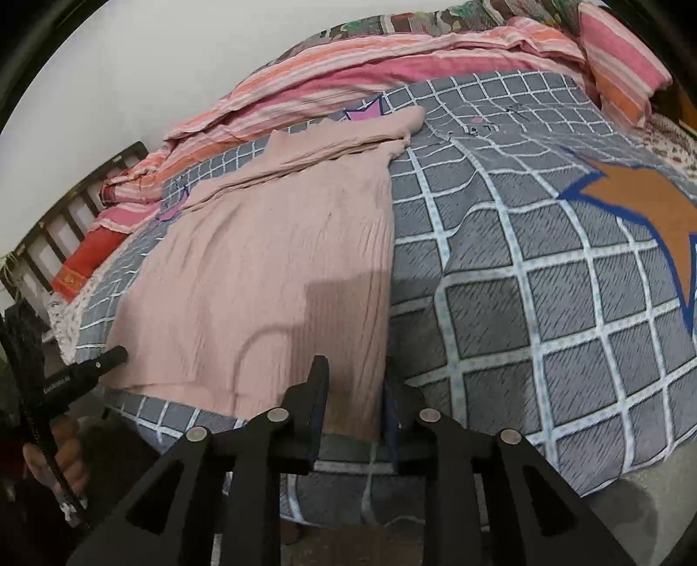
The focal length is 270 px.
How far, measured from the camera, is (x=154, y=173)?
2.077 feet

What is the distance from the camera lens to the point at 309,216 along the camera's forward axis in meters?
0.18

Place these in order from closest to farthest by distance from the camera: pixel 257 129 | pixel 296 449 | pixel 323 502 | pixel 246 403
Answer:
1. pixel 296 449
2. pixel 323 502
3. pixel 246 403
4. pixel 257 129

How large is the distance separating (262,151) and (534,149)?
48.6cm

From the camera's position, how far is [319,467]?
10.7 centimetres

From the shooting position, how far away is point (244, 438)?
0.07m

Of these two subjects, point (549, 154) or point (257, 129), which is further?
point (257, 129)

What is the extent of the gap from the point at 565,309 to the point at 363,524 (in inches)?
5.14

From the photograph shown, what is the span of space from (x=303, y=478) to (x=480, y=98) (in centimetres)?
52.4

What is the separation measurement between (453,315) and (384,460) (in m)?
0.07

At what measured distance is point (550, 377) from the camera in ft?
0.28

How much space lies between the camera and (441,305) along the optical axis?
11.5 cm

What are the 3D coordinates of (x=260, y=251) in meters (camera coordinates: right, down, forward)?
(-0.064, -0.032, 0.176)

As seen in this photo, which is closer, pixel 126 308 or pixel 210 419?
pixel 210 419

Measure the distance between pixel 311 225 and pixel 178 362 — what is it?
13.9cm

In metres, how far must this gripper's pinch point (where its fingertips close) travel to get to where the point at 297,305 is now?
0.04

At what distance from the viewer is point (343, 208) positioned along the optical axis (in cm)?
16.9

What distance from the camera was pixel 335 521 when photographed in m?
0.09

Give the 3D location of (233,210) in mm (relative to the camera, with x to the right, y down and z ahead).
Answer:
(-117, -84, 233)

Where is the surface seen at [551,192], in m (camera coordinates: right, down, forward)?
(0.118, -0.063, 0.119)

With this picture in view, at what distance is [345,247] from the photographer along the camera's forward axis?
0.14 metres

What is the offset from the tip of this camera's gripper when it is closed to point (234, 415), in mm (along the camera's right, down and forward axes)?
(-70, 32, 4)

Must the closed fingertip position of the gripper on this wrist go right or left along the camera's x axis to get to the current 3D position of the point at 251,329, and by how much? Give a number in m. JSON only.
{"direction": "left", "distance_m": 0.059}

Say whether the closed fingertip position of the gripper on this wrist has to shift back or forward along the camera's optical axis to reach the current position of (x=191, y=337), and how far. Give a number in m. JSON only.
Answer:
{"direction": "forward", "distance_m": 0.035}

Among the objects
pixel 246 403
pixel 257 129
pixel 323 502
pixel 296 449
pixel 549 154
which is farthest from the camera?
pixel 257 129

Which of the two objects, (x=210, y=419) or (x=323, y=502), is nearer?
(x=323, y=502)

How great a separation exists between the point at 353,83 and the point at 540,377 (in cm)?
55.0
